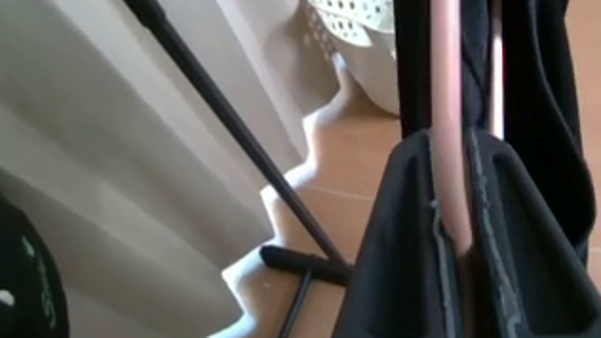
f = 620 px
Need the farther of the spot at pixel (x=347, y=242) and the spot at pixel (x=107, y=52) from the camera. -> the spot at pixel (x=347, y=242)
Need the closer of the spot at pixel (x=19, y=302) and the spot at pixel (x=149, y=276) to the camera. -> the spot at pixel (x=19, y=302)
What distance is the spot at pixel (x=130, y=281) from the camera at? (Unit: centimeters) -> 96.4 cm
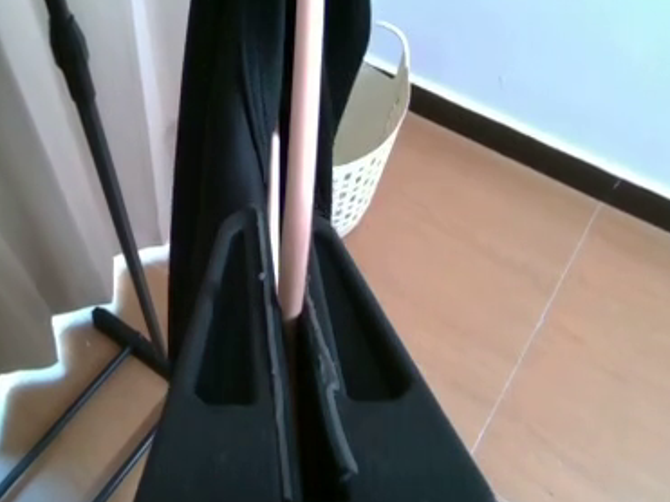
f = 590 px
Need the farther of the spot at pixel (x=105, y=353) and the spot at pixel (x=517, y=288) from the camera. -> the spot at pixel (x=517, y=288)
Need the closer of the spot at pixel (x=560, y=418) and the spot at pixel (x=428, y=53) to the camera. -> the spot at pixel (x=560, y=418)
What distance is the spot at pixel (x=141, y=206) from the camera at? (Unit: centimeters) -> 114.5 cm
